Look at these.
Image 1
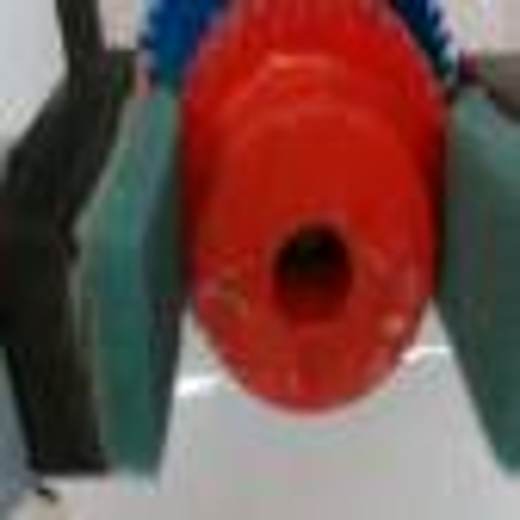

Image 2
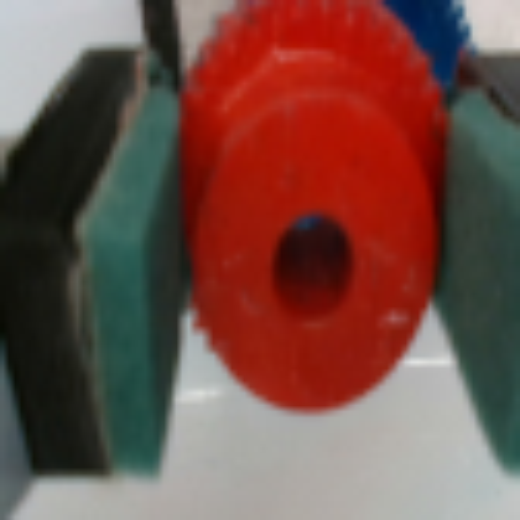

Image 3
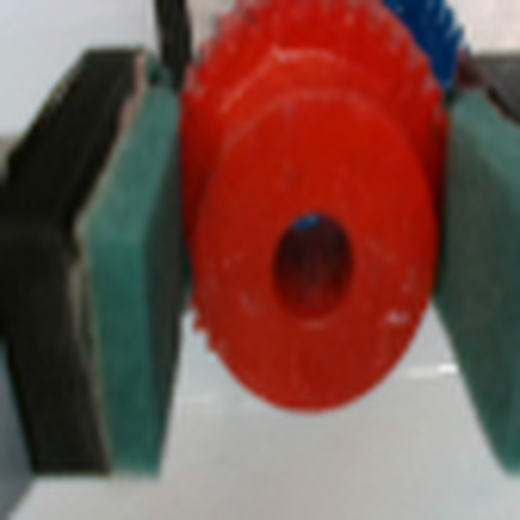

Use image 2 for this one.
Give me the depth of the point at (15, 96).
0.348 m

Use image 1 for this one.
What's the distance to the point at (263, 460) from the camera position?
0.365 m

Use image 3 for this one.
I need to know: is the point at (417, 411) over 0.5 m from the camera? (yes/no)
no

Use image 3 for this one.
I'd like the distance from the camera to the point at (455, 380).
0.348 m

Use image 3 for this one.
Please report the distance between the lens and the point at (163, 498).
0.384 m

